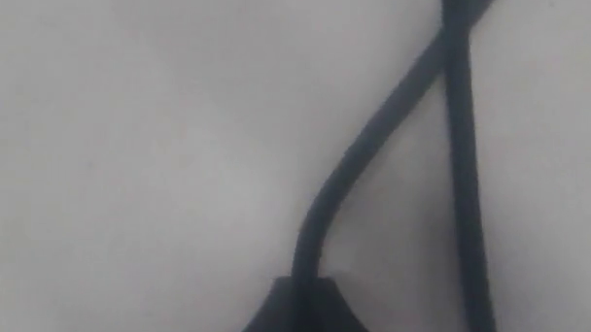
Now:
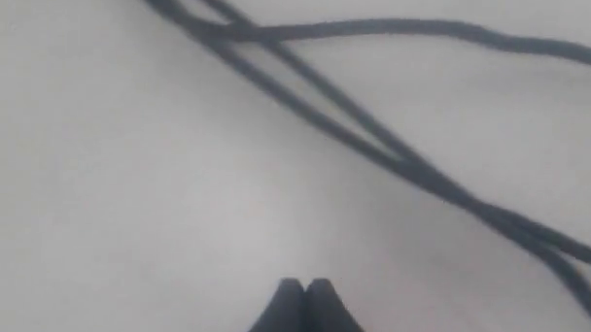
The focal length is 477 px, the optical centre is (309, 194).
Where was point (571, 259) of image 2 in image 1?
out of view
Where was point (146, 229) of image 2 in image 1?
[301, 188]
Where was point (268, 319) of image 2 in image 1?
on the gripper
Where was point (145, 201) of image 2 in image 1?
[299, 145]
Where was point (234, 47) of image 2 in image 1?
out of view
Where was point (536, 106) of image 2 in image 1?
out of view
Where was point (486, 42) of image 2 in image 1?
out of view
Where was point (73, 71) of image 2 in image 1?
out of view
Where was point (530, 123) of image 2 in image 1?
out of view
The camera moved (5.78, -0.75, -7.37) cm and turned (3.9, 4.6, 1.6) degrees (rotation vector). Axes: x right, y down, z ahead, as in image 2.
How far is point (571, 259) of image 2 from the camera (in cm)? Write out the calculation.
Same point in image 1: out of view, so can't triangulate
Depth by eye ≈ 19.6 cm
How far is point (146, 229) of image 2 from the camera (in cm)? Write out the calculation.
Same point in image 1: (301, 188)
Lens distortion: small
Corrected for the turn = (301, 188) rotated by (-3.9, -4.6, -1.6) degrees = (263, 221)
Shift in x = 263 - 146 = 117 px
Pixels from centre = 263 - 309 = -46 px
Depth = (focal length · move right - pixels from centre · move ahead) / shift = (477 · 5.78 - (-46) · (-7.37)) / 117 = (2757.06 - 339.02) / 117 = 2418.04 / 117 = 20.7 cm
